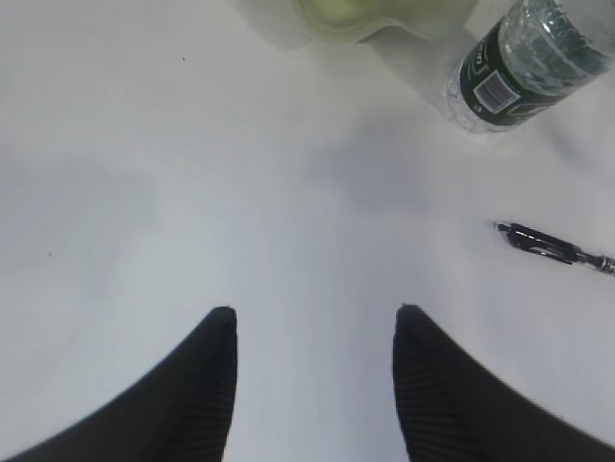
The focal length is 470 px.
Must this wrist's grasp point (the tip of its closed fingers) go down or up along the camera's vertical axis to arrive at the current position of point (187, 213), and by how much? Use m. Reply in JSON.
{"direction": "up", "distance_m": 0.033}

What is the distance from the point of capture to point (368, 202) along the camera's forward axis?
33.1 cm

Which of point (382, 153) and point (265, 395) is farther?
point (382, 153)

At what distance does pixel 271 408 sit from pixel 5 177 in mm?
230

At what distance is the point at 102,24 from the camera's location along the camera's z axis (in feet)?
1.091

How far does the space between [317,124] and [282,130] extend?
0.026 meters

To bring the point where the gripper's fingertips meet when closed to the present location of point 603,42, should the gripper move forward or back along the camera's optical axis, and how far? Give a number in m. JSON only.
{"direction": "forward", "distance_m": 0.098}

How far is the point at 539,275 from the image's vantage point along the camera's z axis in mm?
334

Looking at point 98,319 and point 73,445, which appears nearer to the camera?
point 73,445

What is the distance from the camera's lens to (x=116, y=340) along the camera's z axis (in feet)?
1.001

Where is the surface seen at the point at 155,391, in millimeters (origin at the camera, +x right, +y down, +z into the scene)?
(-26, 30, 80)

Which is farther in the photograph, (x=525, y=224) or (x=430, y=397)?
(x=525, y=224)

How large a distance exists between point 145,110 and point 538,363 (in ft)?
1.050

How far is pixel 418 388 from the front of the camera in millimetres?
97

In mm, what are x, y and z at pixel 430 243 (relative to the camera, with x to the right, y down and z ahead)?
(85, 20, 330)

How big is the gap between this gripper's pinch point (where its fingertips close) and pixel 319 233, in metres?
0.206

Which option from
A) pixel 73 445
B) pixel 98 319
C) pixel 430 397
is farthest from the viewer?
pixel 98 319

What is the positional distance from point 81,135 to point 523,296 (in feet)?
1.056

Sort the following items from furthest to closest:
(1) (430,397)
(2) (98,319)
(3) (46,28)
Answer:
(3) (46,28) → (2) (98,319) → (1) (430,397)

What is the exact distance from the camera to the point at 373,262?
0.325 meters

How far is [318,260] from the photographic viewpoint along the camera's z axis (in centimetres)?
32.2

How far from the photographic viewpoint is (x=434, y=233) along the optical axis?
1.088 feet

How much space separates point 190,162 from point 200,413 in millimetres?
256

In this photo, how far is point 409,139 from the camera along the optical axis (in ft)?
1.115

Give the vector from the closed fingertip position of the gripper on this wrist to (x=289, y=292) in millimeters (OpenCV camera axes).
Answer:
(-14, 20, 198)

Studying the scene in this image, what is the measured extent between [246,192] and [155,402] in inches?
9.95

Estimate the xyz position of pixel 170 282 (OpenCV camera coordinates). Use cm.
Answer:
(-9.0, 4.4, 31.3)
